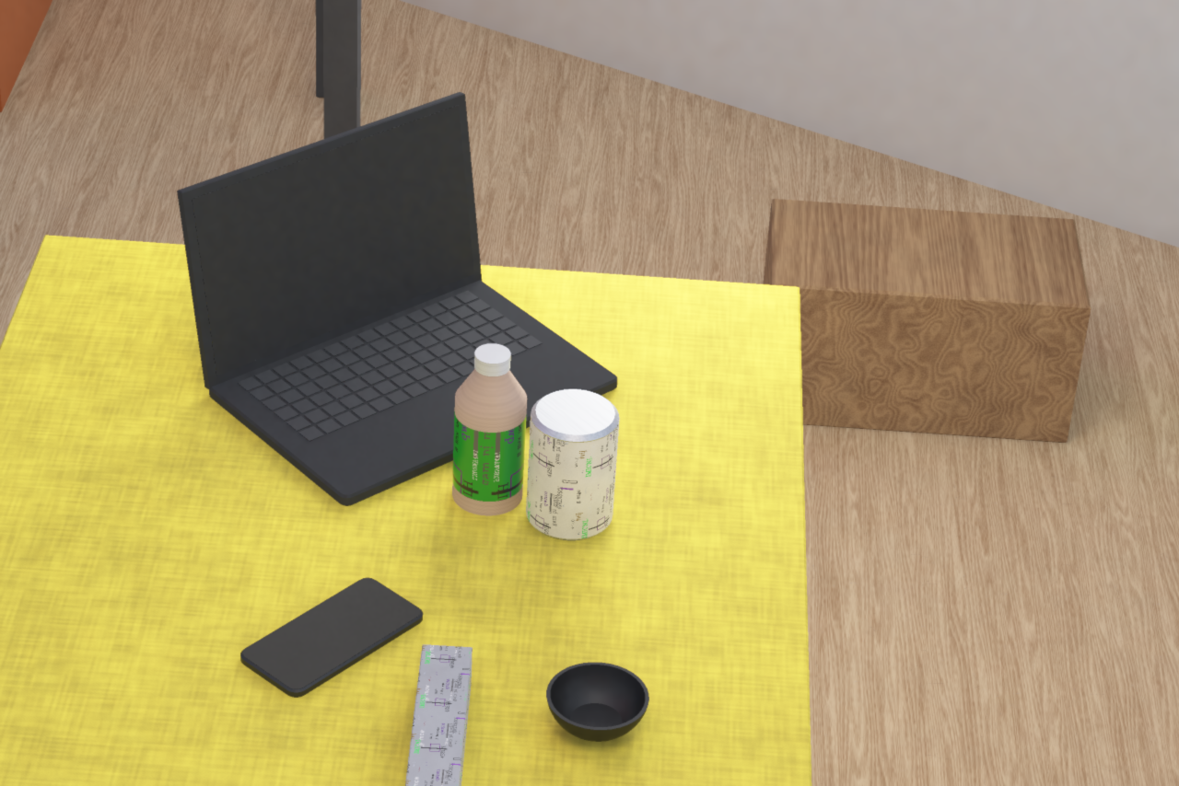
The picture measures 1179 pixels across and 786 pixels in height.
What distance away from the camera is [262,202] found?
2.497 metres

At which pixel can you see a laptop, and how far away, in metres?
[358, 301], 2.605 metres

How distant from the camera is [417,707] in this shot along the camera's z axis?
2143mm

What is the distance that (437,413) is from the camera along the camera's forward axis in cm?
250.9

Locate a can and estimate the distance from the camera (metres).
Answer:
[572, 464], 2.336 metres

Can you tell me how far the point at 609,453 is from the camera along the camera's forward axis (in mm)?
2348

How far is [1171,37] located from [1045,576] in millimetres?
1023

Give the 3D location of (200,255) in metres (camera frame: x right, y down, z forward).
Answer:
(-0.341, -0.121, 2.472)

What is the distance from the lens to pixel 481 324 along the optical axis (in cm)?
262.9

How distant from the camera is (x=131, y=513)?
7.830 ft

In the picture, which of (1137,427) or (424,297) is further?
(1137,427)

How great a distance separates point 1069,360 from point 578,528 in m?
1.797

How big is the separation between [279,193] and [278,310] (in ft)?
0.362

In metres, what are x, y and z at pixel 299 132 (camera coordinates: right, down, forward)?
(-0.487, -0.437, 4.743)

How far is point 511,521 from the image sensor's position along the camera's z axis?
240.4 centimetres

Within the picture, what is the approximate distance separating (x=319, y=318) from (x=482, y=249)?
6.216 feet

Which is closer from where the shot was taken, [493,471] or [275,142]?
[493,471]

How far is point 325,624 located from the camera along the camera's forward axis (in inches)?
89.21

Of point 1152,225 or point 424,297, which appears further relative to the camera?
point 1152,225
